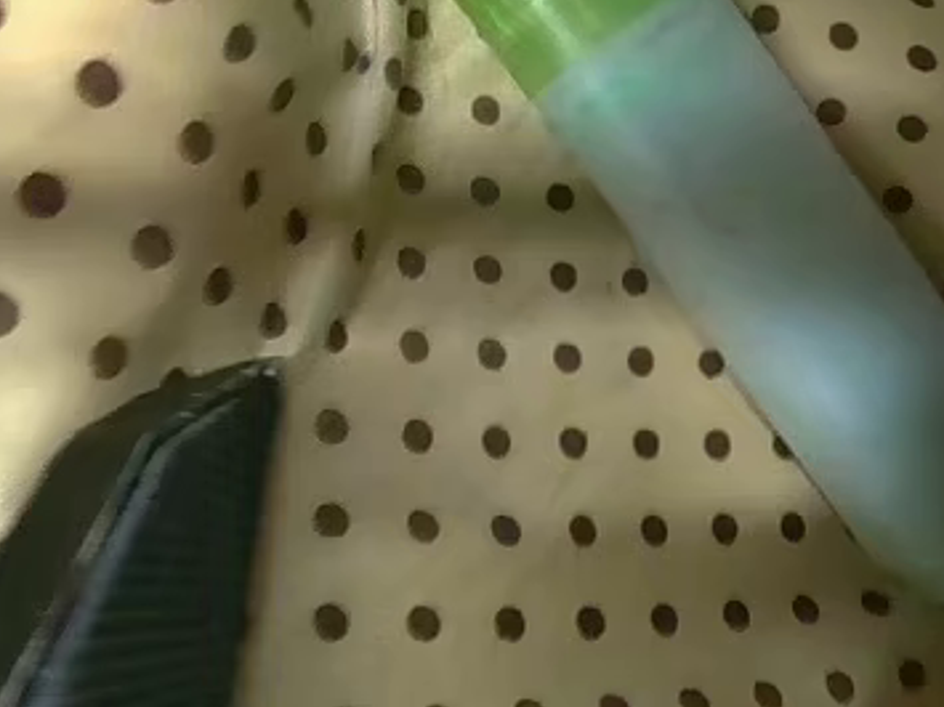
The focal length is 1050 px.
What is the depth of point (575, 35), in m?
0.12
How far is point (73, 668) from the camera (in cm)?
6.3
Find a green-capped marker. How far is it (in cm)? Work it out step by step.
Location: (674, 147)
Edges: (633, 235), (804, 104)
Size in pixels = sqrt((804 - 633)**2 + (235 - 104)**2) = 215 px
Actual size ~ 2.3 cm
Distance = focal length * actual size / size in pixels = 1050 * 2.3 / 215 = 11.2 cm
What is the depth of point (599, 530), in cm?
11.4
